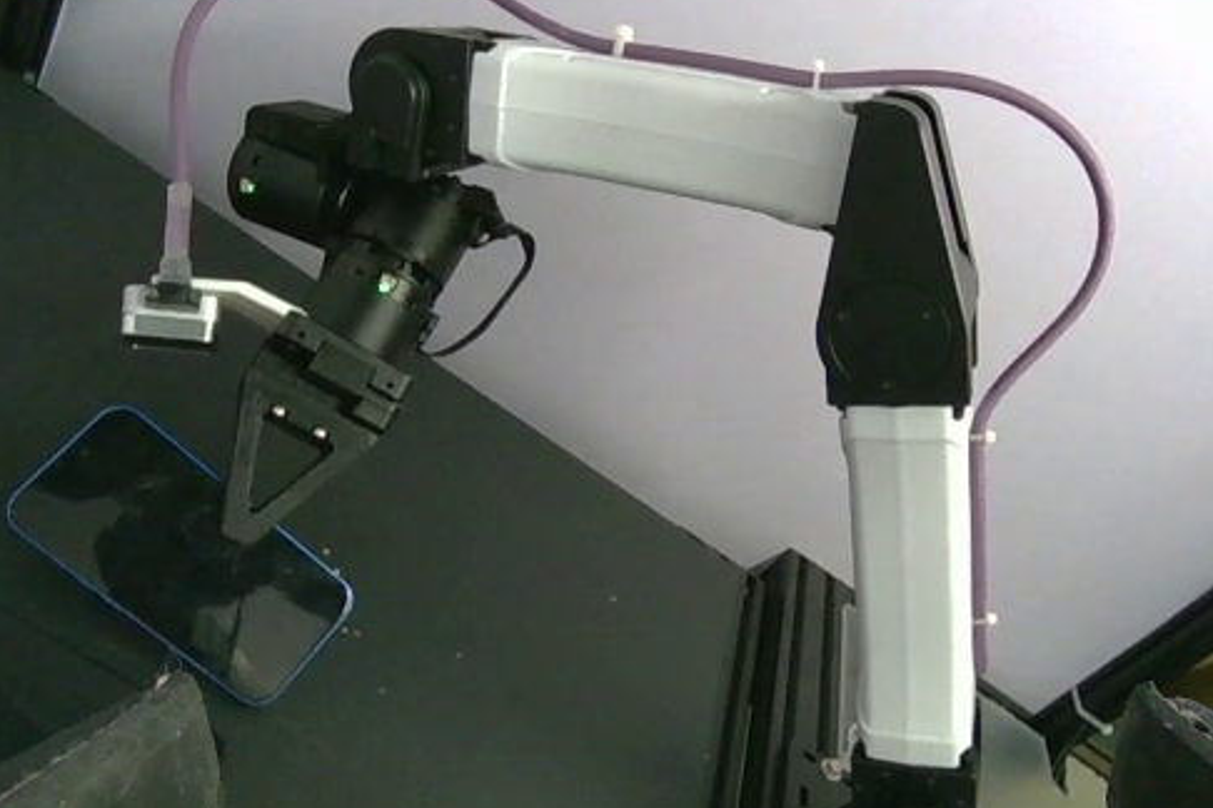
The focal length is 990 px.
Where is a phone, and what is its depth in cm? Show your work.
Location: (121, 507)
Endpoints: (56, 453), (307, 658)
Size in the image = √((307 − 56)² + (658 − 453)²) = 324 px
True size ≈ 15.2 cm
Depth = focal length × true size ÷ size in the image = 990 × 15.2 ÷ 324 = 46.4 cm
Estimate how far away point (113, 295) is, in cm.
59.5
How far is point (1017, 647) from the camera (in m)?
0.848
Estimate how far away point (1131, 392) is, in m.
0.723
